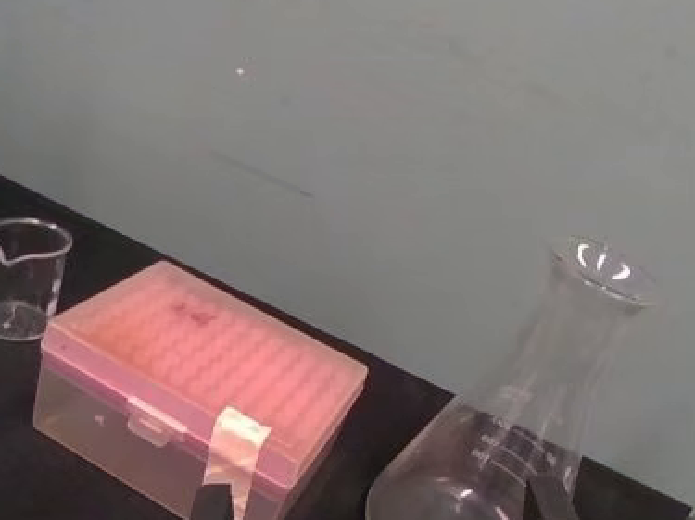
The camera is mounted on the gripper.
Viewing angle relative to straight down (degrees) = 65
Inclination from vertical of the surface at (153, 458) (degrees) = 4
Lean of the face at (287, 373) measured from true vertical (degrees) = 89
